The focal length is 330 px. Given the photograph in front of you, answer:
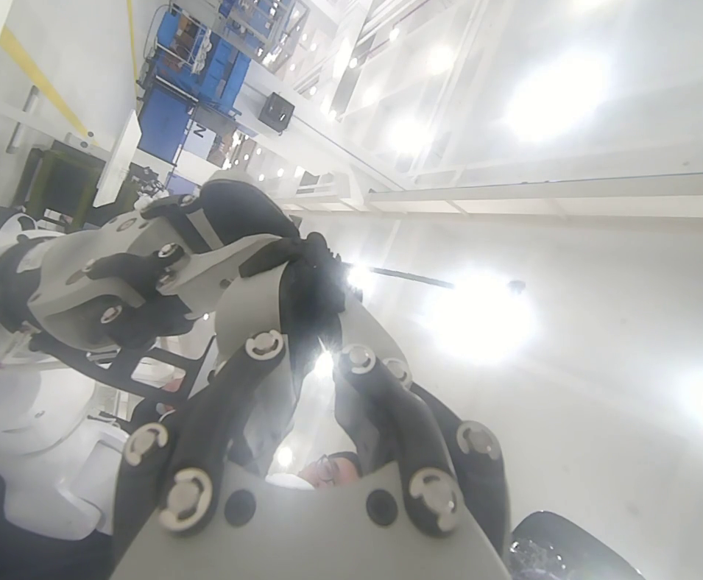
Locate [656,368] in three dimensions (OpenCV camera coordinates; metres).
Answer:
(2.005, 0.507, 2.445)

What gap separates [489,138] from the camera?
3817 mm

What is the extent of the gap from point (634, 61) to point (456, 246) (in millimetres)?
2094

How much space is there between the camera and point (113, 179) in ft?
5.834

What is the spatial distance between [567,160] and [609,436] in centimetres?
226.1

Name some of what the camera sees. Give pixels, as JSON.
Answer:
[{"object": "strand", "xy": [411, 278]}]

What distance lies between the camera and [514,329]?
320.8 centimetres

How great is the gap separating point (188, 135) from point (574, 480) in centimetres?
642.7

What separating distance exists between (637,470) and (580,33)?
3737 mm

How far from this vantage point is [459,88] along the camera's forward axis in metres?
4.337

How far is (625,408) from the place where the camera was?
98.57 inches

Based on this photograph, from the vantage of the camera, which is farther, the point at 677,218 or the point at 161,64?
the point at 161,64

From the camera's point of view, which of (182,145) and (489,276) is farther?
(182,145)

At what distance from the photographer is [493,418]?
3141 mm

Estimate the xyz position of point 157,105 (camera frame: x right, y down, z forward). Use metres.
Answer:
(-3.049, -2.882, 4.668)

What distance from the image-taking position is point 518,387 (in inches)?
120.21

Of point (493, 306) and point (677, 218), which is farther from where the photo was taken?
point (493, 306)

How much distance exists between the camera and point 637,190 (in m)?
2.543
